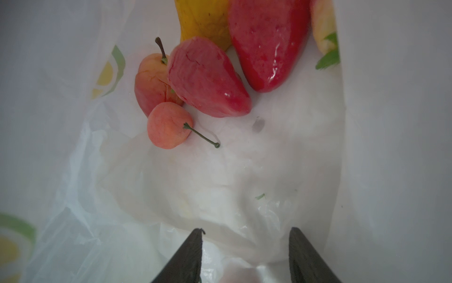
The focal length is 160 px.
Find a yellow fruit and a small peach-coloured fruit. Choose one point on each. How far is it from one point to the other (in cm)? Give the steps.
Yellow fruit: at (203, 15), depth: about 11.5 cm
Small peach-coloured fruit: at (168, 117), depth: about 13.6 cm
Offset across the image: about 7.4 cm
Depth offset = 13.6 - 11.5 = 2.1 cm
Total distance = sqrt(offset across the image^2 + depth offset^2) = sqrt(7.4^2 + 2.1^2) = 7.7 cm
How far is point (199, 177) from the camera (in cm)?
14.3
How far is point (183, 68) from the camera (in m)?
0.11
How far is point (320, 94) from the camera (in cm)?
10.1
